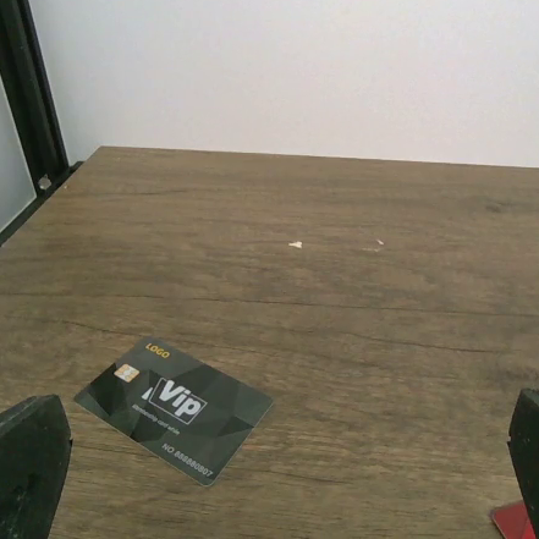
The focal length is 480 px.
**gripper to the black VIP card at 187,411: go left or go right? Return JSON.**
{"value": "left"}

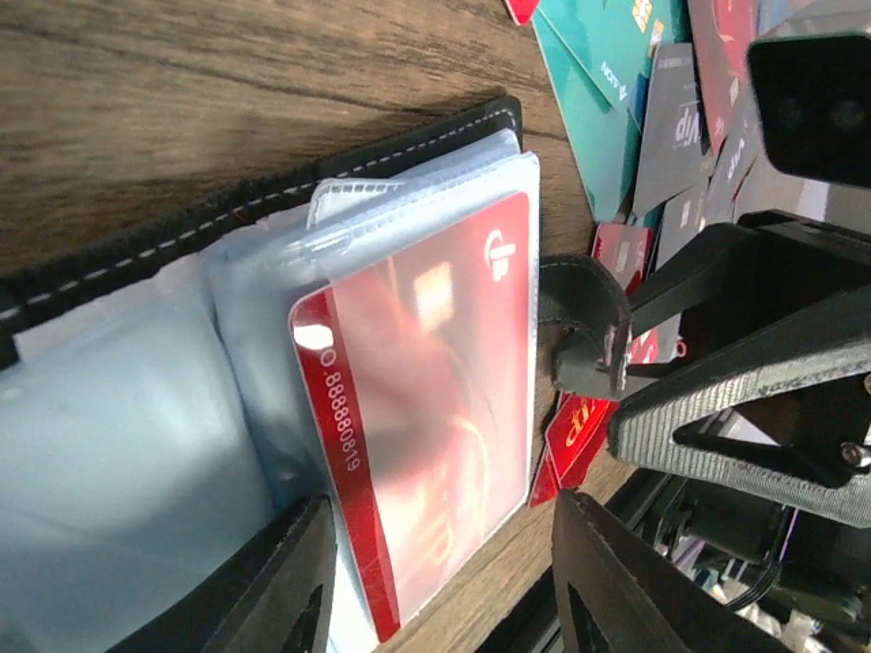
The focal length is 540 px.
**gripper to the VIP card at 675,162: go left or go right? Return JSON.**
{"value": "right"}

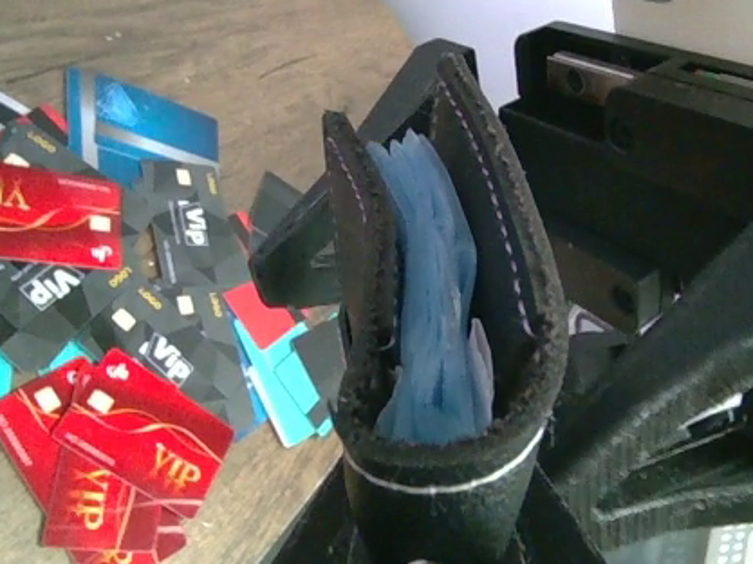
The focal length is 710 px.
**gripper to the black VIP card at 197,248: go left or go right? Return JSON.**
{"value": "left"}

